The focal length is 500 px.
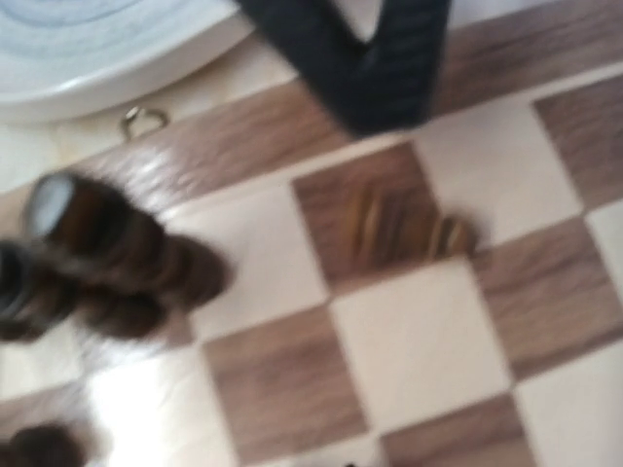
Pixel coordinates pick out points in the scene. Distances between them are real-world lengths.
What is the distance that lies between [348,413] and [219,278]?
40 mm

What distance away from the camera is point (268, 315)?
0.352 ft

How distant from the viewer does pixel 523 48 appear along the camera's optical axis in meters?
0.115

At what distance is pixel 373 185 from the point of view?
0.111 metres

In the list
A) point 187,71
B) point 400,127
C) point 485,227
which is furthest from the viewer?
point 187,71

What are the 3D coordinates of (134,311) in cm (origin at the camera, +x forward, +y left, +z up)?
(10.3, 3.7, -1.7)

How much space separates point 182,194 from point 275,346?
4.3cm

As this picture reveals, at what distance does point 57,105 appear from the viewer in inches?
5.20

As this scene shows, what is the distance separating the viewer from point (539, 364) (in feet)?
0.318

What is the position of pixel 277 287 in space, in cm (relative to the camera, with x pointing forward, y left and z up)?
(10.9, 0.6, -1.2)

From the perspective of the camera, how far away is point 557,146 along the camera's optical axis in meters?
0.108

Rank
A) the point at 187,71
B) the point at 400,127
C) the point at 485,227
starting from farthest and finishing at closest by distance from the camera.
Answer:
the point at 187,71 → the point at 485,227 → the point at 400,127

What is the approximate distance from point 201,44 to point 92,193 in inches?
3.22

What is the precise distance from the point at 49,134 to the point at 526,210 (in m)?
0.148

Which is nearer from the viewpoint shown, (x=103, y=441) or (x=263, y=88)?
(x=103, y=441)

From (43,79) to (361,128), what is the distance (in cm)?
12.0

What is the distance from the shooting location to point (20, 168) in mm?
154

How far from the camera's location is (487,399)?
0.097 meters

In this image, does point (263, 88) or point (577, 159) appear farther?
point (263, 88)

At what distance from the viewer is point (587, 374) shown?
9.5cm

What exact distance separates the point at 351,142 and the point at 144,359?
0.227 feet

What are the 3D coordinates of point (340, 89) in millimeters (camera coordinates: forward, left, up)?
(82, -6, 24)
